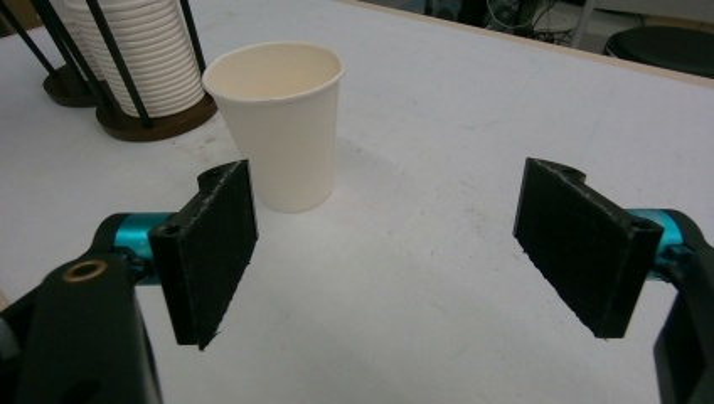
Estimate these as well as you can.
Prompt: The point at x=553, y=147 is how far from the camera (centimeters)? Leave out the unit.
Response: 29.2

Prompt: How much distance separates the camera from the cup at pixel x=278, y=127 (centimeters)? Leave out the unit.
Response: 19.1

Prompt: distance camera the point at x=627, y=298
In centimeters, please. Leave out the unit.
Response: 7.5

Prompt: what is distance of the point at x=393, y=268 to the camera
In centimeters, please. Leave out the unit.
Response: 21.5

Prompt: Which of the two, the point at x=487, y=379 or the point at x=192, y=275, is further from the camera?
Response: point at x=487, y=379

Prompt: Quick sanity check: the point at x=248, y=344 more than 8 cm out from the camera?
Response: Yes

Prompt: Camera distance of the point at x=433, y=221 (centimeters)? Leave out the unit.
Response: 24.0

